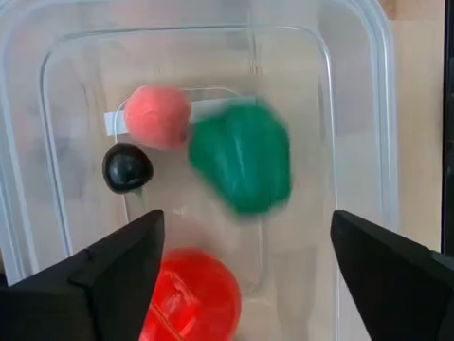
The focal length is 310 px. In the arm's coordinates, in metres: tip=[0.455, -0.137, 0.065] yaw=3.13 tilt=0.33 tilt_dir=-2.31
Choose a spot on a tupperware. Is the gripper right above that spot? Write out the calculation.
Tupperware: pixel (362, 123)
Where the gripper would land: (214, 191)
Error right in the image: about 0.102 m
Error up in the image: about 0.041 m
Image right, in the arm's axes = (cos(yaw), sin(yaw)) = (cos(3.13), sin(3.13)) = (-1.000, 0.012)
Image up, in the arm's axes = (-sin(yaw), cos(yaw)) = (-0.012, -1.000)
Move = error right * image right + error up * image up = 0.102 * (-1.000, 0.012) + 0.041 * (-0.012, -1.000) = (-0.102, -0.040) m
Goal = tip + move = (0.455, -0.137) + (-0.102, -0.040) = (0.353, -0.177) m
Length of the move = sqrt((-0.102)^2 + (-0.040)^2) = 0.110 m
Lined up (within 0.02 m)? 0.110 >= 0.02, so no
